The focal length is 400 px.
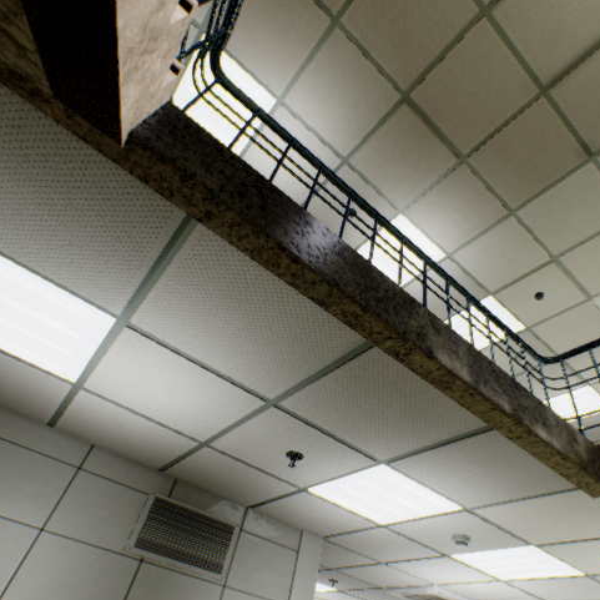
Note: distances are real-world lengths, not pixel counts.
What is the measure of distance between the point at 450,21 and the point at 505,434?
3.84m

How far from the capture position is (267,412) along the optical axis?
8.76 feet

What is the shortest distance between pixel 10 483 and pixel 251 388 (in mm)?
2249

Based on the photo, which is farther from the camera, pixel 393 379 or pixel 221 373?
pixel 221 373

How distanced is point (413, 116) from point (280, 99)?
153cm

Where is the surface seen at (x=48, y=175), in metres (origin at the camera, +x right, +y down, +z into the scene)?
(-0.98, -0.48, 1.70)

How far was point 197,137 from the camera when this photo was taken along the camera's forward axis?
1.58 m

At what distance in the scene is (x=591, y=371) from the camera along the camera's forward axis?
6.52 metres

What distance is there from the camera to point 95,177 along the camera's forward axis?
5.43 feet

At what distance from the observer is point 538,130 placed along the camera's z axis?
4252mm

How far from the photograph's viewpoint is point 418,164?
4822 millimetres

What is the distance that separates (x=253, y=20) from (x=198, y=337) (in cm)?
365

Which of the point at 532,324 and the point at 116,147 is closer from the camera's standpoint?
the point at 116,147

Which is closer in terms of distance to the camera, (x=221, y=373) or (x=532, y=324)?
(x=221, y=373)

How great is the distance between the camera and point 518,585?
14.5 ft

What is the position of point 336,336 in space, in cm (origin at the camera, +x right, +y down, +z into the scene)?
(19, 19, 199)

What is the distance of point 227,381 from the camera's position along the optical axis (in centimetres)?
250

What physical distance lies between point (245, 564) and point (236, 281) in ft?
11.0

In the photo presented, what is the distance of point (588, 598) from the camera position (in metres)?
4.27

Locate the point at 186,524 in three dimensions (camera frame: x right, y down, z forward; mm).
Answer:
(-1045, 2107, 3756)

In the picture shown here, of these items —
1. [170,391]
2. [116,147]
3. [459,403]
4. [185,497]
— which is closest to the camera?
[116,147]

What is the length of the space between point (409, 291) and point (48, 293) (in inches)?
197

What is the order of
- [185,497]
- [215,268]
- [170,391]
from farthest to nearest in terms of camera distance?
1. [185,497]
2. [170,391]
3. [215,268]
